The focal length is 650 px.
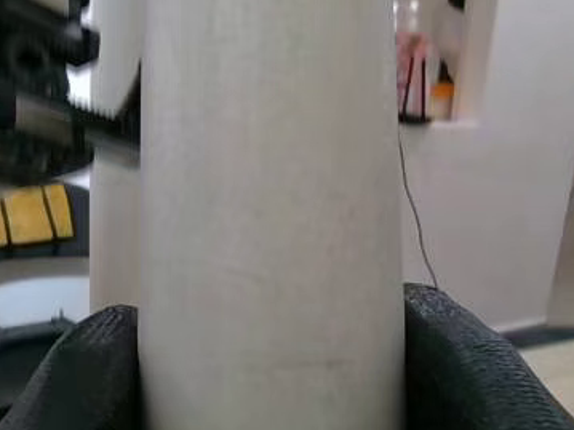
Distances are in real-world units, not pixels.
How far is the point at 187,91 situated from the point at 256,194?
0.049 ft

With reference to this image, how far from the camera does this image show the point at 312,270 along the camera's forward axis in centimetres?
7.4

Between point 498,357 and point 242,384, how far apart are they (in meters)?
0.029

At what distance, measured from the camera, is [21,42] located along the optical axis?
6.63 inches

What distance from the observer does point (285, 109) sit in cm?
7.6

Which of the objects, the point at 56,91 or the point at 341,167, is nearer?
the point at 341,167

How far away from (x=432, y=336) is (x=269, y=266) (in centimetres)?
2.3

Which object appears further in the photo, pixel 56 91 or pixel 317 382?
pixel 56 91

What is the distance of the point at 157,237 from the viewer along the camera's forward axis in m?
0.078

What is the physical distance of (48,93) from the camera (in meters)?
0.171

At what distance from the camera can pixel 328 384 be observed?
7.3 centimetres

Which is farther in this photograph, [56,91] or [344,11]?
[56,91]

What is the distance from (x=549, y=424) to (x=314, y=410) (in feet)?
0.076

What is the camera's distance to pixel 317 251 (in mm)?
74

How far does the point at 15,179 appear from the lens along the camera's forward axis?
0.180 m

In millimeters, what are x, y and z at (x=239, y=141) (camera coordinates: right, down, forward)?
(-6, -8, 75)

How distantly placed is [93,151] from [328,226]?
0.128 m

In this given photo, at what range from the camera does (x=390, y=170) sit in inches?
3.27

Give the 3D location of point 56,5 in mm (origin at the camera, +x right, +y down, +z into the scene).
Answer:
(-63, -57, 175)

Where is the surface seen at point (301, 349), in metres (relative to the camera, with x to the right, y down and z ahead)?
(0.001, 0.015, 0.072)
